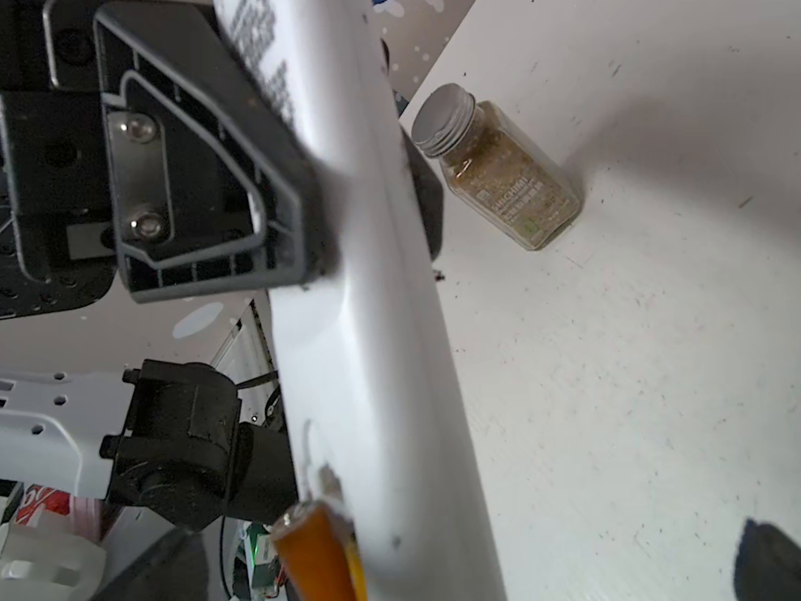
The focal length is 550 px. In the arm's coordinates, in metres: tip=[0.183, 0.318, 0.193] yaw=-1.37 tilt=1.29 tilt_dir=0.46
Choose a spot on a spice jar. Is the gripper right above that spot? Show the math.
Spice jar: pixel (498, 172)
Where the gripper would land: (464, 552)
Gap right in the image ≈ -0.064 m (measured parallel to the ground, though from here the point appears right of the landing spot)
Gap up in the image ≈ 0.221 m
Image right, in the arm's axes = (cos(yaw), sin(yaw)) = (cos(-1.37), sin(-1.37)) = (0.199, -0.980)
Image up, in the arm's axes = (-sin(yaw), cos(yaw)) = (0.980, 0.199)
Move = gap right · image right + gap up · image up = -0.064 · (0.199, -0.980) + 0.221 · (0.980, 0.199) = (0.204, 0.107) m
New position = tip + move = (0.183, 0.318) + (0.204, 0.107) = (0.387, 0.425) m
Length of the move = √(0.204² + 0.107²) = 0.230 m
Lined up (within 0.02 m)? 0.230 ≥ 0.02, so no
